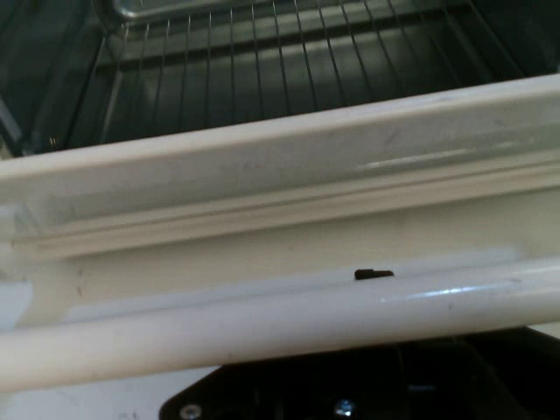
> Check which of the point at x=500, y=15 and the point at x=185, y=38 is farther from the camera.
the point at x=185, y=38
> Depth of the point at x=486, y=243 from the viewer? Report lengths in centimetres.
38 cm
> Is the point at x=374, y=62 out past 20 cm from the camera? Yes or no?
yes
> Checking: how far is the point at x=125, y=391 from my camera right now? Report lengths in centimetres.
35 cm
